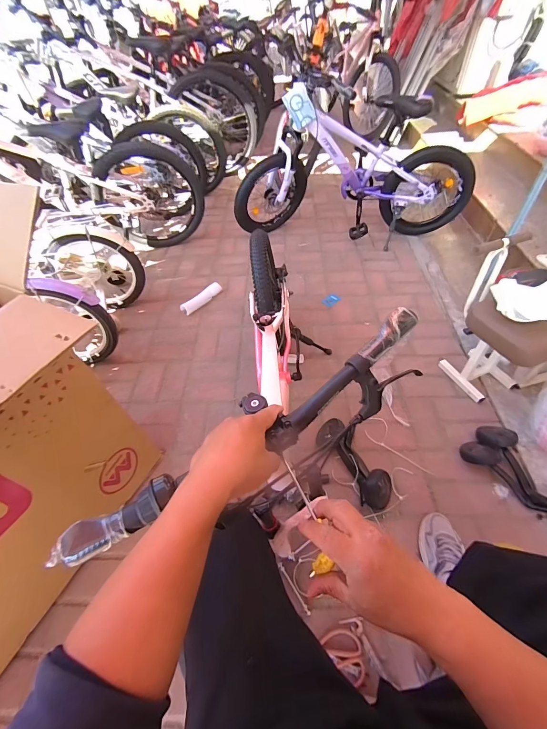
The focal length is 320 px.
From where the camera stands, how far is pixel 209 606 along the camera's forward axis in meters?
0.477

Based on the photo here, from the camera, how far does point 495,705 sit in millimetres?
270

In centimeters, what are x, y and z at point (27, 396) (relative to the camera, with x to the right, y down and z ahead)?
(-46.2, 6.0, 60.7)

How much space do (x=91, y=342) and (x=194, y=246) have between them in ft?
2.687

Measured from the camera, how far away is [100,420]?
778 mm

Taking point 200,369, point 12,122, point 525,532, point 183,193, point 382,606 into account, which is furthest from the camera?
point 183,193

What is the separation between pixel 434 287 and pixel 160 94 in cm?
195.1

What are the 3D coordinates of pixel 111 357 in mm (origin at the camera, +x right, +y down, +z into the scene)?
(-661, -28, 1314)

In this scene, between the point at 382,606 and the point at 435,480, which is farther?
the point at 435,480

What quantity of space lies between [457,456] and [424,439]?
10.3 centimetres

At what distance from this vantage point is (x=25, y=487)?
2.119 ft

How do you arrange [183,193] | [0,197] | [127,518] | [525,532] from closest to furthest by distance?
[127,518], [0,197], [525,532], [183,193]

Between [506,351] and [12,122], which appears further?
[12,122]

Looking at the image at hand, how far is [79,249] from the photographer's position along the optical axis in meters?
1.311

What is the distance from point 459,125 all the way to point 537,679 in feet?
9.417

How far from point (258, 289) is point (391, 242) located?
1.174m

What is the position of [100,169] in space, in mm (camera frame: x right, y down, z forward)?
(-771, -867, 1436)

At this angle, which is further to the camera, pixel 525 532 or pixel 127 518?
pixel 525 532

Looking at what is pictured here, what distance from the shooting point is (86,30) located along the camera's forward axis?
1874mm

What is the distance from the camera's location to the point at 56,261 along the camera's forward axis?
124.3cm

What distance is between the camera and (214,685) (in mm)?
421

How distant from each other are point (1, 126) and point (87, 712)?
208.6 cm

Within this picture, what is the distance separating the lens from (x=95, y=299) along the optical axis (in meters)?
1.118
